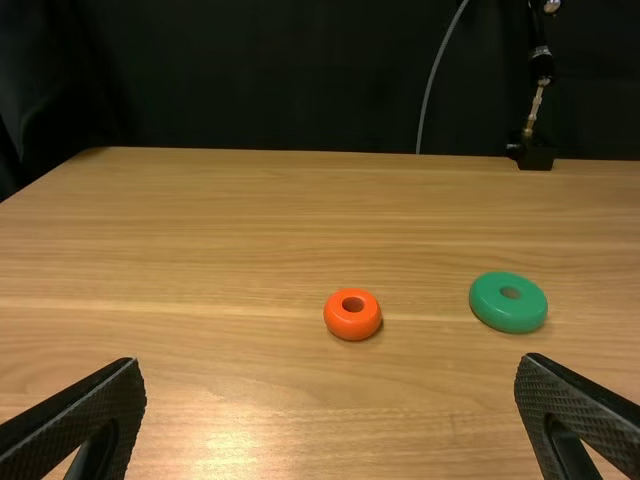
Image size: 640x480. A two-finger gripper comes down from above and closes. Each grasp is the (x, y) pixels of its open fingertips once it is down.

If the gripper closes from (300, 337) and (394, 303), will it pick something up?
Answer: Yes

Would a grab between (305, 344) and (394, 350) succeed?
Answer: No

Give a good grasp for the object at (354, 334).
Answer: [[310, 318], [393, 325]]

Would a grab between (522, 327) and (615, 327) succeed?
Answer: No

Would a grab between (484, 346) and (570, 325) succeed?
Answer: No

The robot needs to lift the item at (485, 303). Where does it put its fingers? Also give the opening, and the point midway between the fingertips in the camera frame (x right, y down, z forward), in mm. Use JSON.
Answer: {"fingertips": [[456, 289], [558, 326]], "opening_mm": 79, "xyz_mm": [146, 56, 315]}

